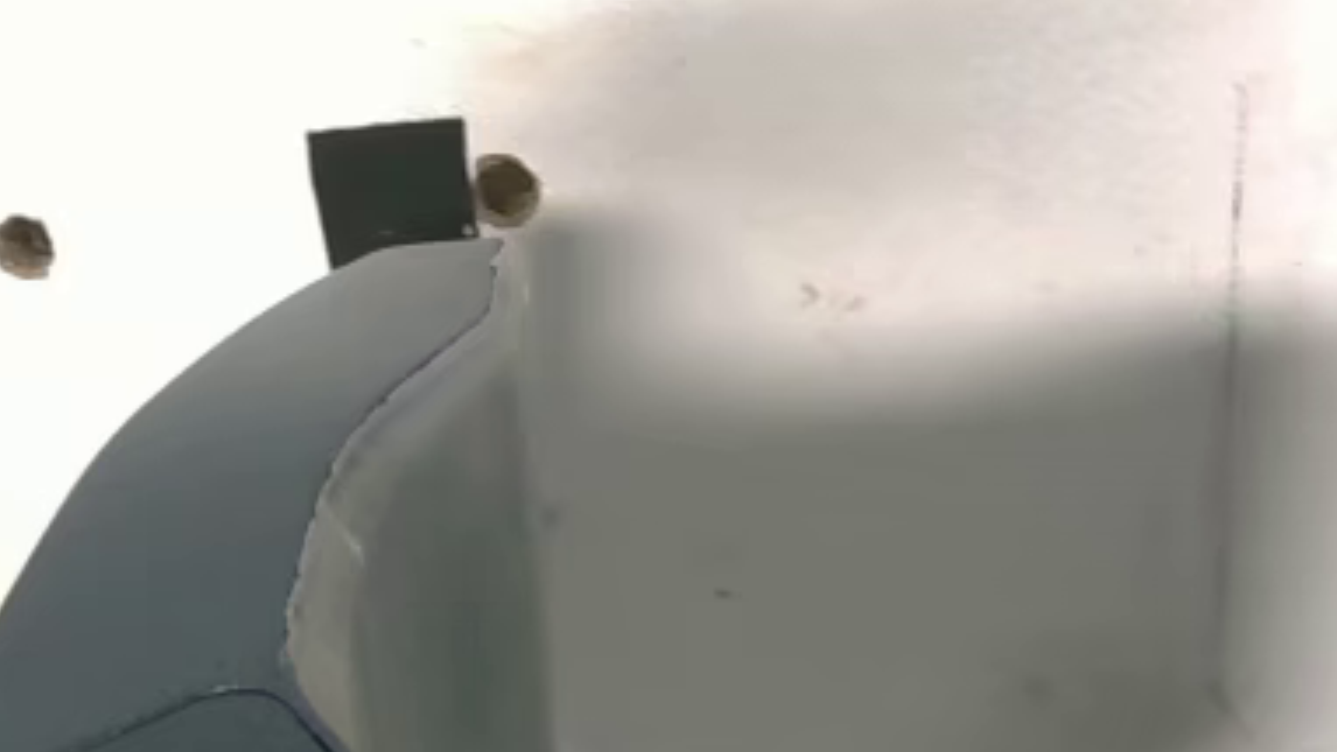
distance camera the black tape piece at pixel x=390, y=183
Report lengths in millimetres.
173 millimetres.
